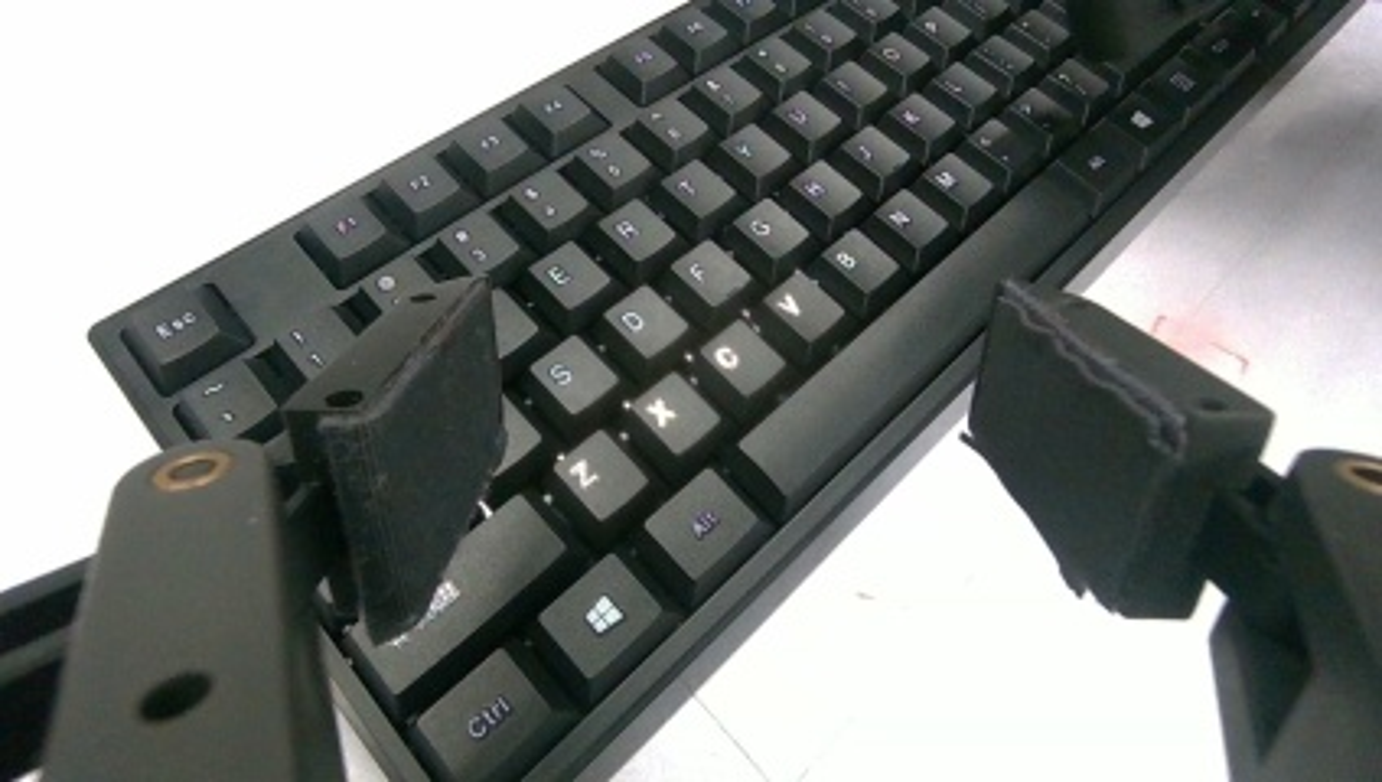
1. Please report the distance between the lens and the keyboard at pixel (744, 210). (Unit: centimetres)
16.6 centimetres
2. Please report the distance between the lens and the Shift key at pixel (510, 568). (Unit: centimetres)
12.3 centimetres
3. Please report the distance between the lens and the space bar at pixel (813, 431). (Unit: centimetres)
14.0 centimetres
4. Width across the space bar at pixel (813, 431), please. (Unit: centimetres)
1.7 centimetres
